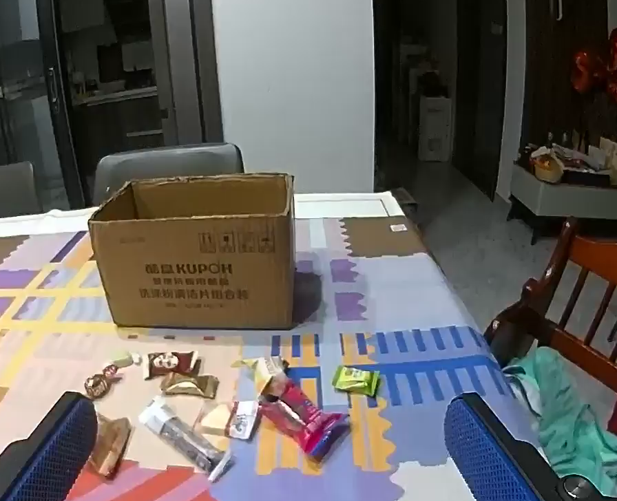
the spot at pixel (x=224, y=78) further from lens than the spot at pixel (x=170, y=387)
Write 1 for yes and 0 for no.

1

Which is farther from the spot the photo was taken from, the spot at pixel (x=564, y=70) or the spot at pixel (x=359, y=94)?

The spot at pixel (x=564, y=70).

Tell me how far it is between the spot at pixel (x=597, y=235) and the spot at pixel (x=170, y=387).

About 2.83 metres.

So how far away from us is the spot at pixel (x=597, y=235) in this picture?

About 2.34 metres.

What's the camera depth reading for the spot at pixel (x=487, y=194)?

About 3.00 metres.

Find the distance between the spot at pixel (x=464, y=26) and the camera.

About 2.96 metres.

